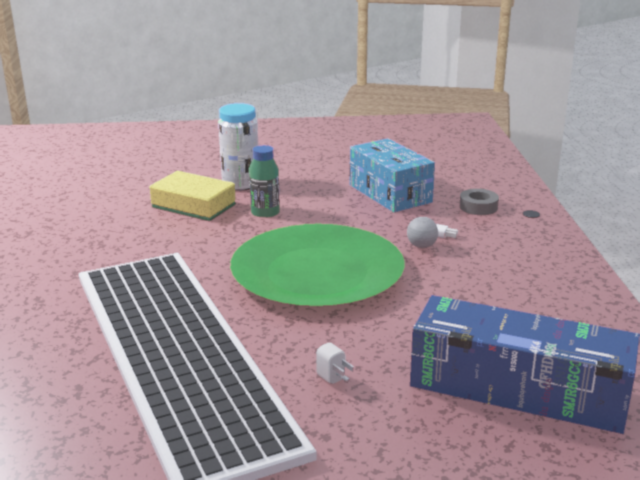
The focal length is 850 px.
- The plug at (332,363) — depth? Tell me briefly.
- About 34.3 inches.
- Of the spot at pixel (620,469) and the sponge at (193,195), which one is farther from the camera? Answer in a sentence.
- The sponge at (193,195) sits farther back.
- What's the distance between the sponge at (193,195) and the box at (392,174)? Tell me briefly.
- roughly 11.5 inches
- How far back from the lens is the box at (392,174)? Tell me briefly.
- 49.0 inches from the camera.
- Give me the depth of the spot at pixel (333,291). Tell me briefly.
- Depth: 41.3 inches.
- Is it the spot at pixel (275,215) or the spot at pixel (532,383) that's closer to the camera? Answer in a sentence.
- Pretty sure it's the spot at pixel (532,383).
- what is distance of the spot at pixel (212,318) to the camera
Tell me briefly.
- Estimated at 38.2 inches.
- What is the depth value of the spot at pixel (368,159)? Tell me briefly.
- Approximately 50.9 inches.
